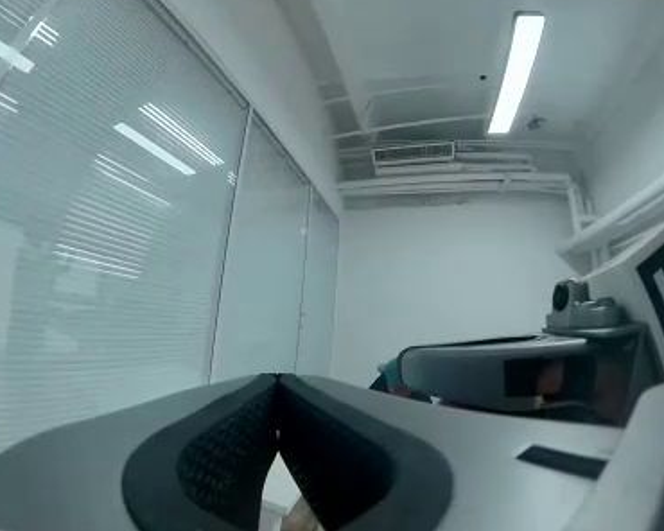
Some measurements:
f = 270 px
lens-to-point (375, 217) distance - 3547 millimetres
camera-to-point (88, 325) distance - 606 millimetres
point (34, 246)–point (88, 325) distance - 293 millimetres
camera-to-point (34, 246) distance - 440 millimetres
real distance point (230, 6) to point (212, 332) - 1858 millimetres
